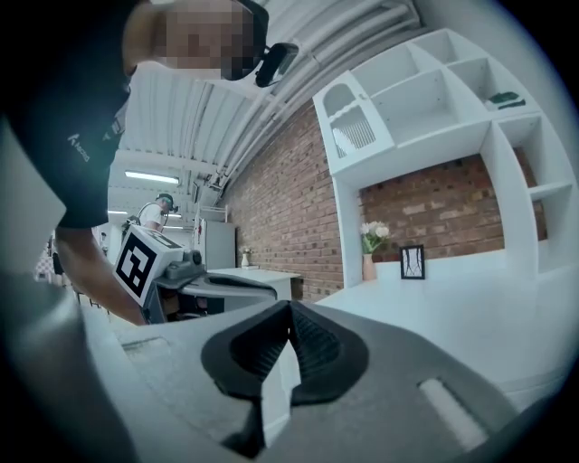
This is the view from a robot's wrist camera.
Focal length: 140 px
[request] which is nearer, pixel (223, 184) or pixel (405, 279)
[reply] pixel (405, 279)
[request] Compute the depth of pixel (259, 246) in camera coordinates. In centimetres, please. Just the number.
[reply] 186.1
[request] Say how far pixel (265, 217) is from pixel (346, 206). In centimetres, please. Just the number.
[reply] 126.7
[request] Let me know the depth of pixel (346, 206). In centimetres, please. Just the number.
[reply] 64.2
